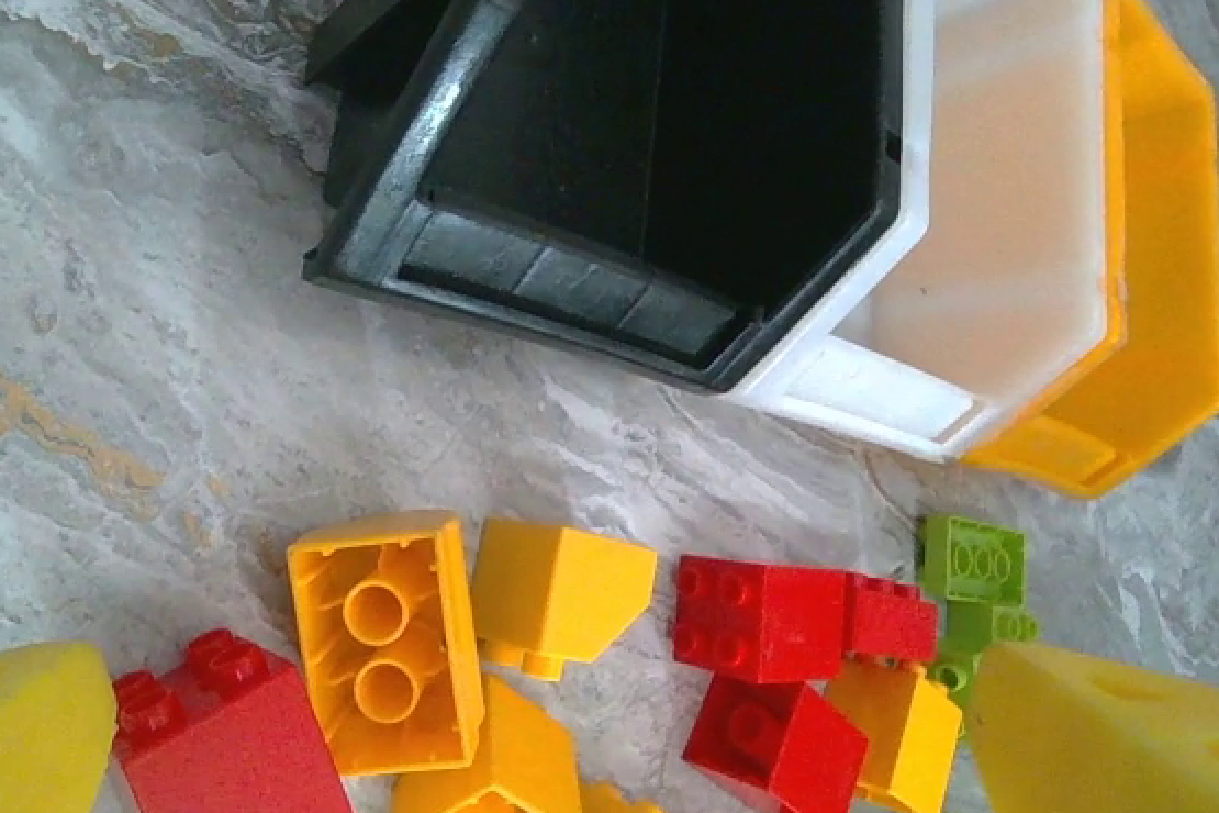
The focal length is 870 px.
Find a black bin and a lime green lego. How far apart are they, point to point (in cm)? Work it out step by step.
Black bin: at (616, 75), depth: about 25.7 cm
Lime green lego: at (971, 563), depth: about 34.1 cm
Difference in the image plane: about 22.4 cm
Depth difference = 34.1 - 25.7 = 8.4 cm
Total distance = sqrt(difference in the image plane^2 + depth difference^2) = sqrt(22.4^2 + 8.4^2) = 23.9 cm
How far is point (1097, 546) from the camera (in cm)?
44.3
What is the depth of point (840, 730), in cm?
25.0
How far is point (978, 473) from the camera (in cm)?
37.4
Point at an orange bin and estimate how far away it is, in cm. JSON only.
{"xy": [1134, 401], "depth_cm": 35.9}
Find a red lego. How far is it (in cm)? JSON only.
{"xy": [220, 750], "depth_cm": 14.9}
